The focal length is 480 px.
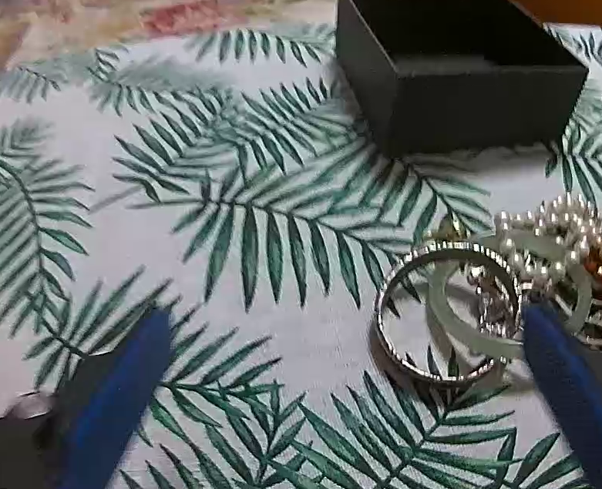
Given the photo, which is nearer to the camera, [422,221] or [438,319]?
[438,319]

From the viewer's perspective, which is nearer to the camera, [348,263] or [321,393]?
[321,393]

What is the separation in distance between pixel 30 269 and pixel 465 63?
32.5cm

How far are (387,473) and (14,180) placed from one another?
0.251 m

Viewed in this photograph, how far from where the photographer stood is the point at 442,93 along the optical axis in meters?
0.227

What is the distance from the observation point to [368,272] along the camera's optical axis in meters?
0.212

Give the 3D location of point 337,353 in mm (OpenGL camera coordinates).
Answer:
(14, -44, -187)

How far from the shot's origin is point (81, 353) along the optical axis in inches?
7.22

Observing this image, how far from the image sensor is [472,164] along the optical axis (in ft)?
0.846

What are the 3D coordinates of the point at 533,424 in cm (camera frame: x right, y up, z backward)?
(8.9, -7.5, -16.2)

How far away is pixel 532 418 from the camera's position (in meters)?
0.164

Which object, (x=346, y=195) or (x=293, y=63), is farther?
(x=293, y=63)

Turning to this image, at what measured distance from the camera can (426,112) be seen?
235mm

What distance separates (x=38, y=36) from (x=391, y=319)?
1.132 meters

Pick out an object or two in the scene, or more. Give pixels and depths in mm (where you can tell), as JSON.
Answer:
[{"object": "silver bangle", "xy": [436, 310]}, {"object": "black box", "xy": [456, 65]}, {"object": "leaf-print cloth", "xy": [233, 209], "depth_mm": 236}]

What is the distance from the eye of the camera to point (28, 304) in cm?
19.6

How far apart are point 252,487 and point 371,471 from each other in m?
0.042

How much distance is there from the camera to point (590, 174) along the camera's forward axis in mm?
253
